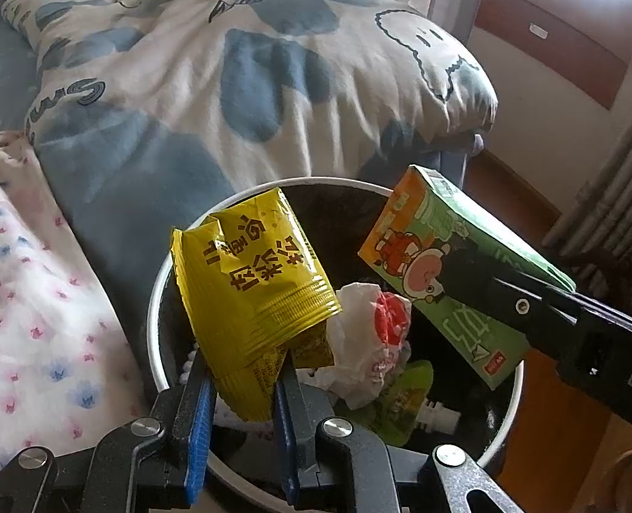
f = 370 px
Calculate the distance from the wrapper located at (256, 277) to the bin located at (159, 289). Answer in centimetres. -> about 8.6 centimetres
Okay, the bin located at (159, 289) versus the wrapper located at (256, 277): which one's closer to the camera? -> the wrapper
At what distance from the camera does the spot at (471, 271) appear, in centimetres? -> about 12.8 centimetres
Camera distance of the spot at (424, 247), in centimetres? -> about 14.3 centimetres
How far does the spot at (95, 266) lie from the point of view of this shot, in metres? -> about 0.231 metres
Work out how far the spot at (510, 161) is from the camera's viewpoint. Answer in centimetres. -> about 137.6 centimetres
